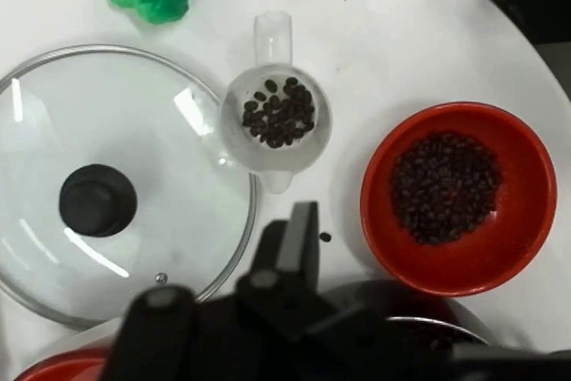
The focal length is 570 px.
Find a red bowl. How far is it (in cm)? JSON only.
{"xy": [523, 206], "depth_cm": 52.3}
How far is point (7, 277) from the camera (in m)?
0.485
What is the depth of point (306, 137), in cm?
49.7
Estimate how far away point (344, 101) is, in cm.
50.5
